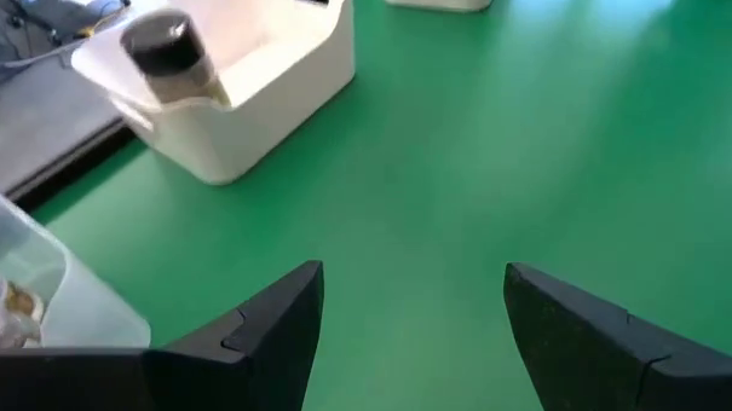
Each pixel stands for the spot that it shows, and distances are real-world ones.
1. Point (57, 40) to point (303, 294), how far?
317.8 cm
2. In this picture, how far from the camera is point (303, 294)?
8.4 cm
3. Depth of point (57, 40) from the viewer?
241.9 cm
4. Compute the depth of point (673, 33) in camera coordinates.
36.5 cm
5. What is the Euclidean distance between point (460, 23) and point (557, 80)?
13.2 cm
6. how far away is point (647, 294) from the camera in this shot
21.6 cm
